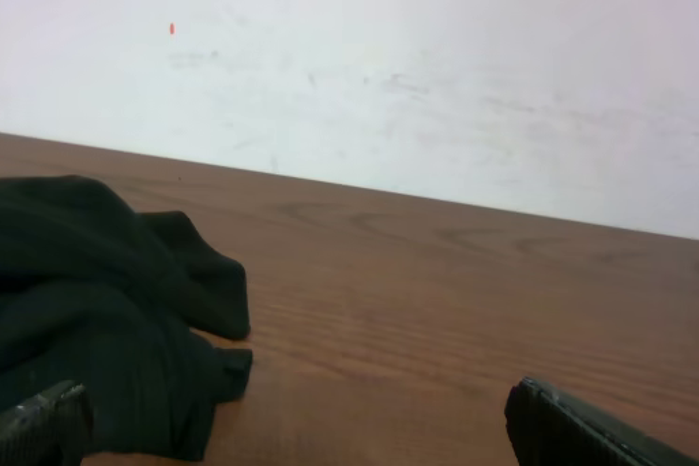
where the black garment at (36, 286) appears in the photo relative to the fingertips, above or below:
Above.
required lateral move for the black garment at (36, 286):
Left.
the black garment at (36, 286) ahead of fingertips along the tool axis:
0.173 metres.
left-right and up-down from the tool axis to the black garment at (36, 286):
0.172 metres to the left / 0.077 metres down.
